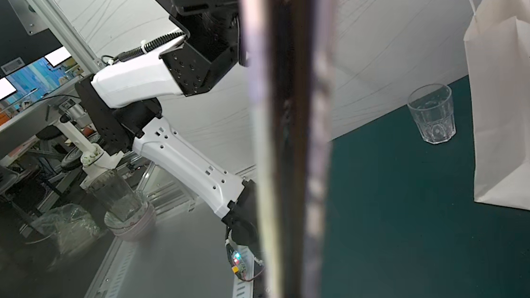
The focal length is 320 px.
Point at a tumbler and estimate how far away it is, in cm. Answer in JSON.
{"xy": [433, 112], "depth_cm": 63.0}
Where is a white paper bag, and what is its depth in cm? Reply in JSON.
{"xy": [525, 110], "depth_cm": 41.0}
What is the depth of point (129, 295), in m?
0.723
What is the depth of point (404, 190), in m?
0.607
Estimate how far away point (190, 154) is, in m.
0.526
